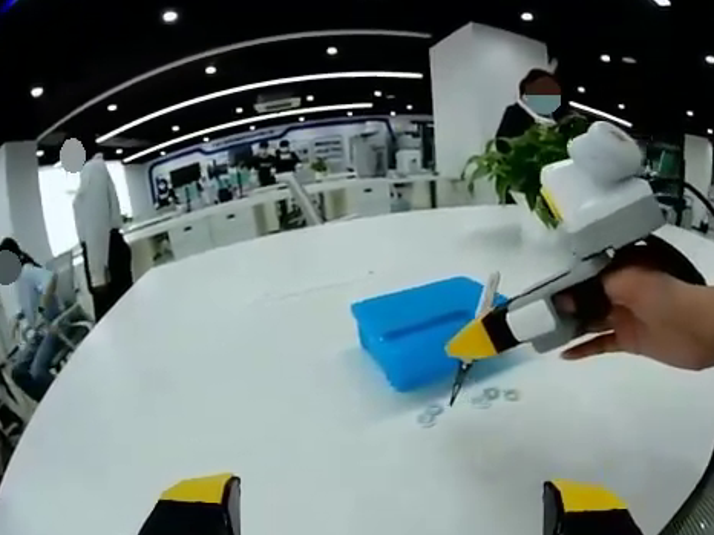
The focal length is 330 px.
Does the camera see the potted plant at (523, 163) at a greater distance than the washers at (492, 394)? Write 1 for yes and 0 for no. 1
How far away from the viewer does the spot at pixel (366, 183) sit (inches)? Somewhere near 110.1 in.
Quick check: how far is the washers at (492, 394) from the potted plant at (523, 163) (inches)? I get 22.5 in.
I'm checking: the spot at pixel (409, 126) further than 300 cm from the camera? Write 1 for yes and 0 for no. 1
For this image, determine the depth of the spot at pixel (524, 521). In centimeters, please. Looks like 14.5 cm.
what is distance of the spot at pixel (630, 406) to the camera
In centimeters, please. Looks like 21.1 cm.
